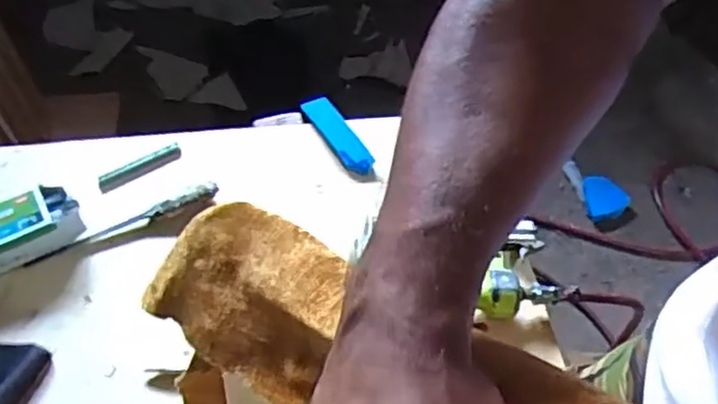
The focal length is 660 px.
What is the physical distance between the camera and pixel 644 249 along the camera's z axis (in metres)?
1.383

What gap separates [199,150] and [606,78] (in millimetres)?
672

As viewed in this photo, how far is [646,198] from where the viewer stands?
4.700 feet

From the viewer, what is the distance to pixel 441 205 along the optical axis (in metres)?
0.255

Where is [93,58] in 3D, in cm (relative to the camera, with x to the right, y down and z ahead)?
(-62.5, -33.8, 158.2)

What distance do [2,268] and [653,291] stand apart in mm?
1164

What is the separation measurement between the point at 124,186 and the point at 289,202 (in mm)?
207

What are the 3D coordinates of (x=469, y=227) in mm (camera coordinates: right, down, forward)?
(42, 10, 250)

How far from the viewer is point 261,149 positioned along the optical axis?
89.9 cm

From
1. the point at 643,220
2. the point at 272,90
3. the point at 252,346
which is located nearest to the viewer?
the point at 252,346

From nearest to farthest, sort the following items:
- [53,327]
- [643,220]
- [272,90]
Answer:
[53,327], [643,220], [272,90]

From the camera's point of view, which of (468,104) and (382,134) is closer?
(468,104)

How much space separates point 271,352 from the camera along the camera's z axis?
35.3 cm

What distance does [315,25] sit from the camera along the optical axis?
1.741 meters

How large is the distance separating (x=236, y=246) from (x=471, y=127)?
0.169 meters

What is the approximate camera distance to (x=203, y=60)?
65.02 inches

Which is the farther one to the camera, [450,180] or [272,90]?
[272,90]

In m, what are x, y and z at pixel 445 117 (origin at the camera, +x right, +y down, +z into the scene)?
(0.035, -0.034, 0.269)

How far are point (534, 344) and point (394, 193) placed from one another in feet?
1.778

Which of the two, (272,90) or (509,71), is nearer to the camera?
(509,71)

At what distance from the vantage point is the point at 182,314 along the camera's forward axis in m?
0.378

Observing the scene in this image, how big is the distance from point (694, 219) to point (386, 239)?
135.0 centimetres

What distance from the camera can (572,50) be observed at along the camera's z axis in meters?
0.272
